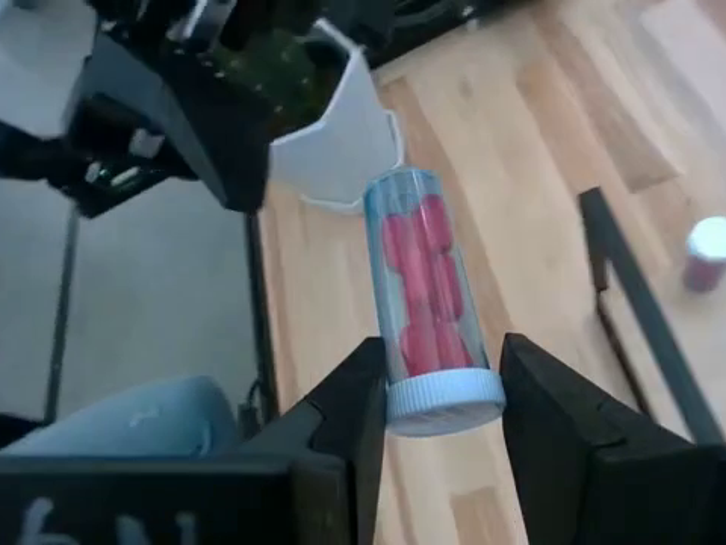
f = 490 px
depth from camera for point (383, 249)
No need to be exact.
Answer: 0.11 m
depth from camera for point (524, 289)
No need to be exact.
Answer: 0.42 m
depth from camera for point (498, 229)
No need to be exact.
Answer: 0.45 m
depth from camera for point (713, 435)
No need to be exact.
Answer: 0.19 m
